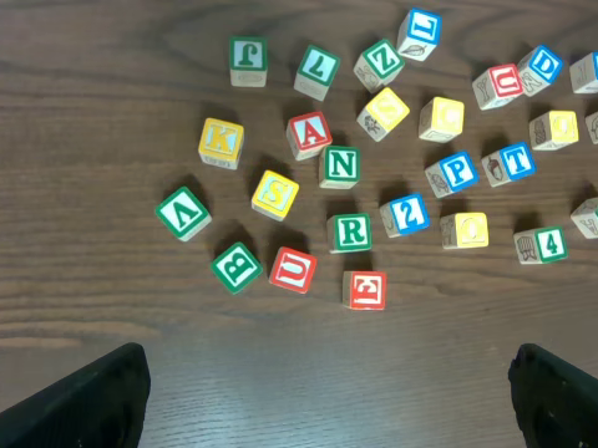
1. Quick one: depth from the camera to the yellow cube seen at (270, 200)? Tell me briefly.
I'd estimate 0.323 meters.
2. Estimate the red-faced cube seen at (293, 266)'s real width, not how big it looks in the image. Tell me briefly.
Something like 0.031 meters.
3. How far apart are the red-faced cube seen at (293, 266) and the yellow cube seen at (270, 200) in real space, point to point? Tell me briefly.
That's roughly 0.055 meters.
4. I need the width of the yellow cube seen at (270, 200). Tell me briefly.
It's about 0.029 meters across.
